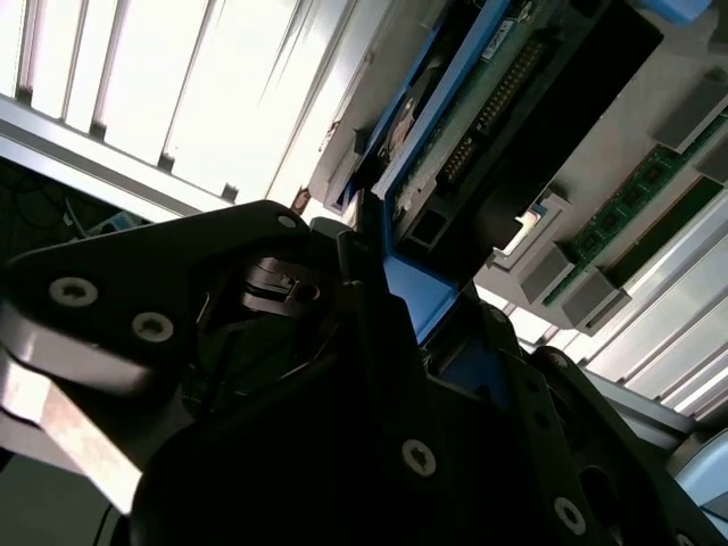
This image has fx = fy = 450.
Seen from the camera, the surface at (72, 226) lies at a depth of 118 cm.
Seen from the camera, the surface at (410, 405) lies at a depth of 7 cm.
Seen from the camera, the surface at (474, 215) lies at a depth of 11 cm.
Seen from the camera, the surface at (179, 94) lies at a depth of 24 cm.
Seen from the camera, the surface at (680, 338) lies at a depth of 32 cm.
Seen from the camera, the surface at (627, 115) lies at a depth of 24 cm.
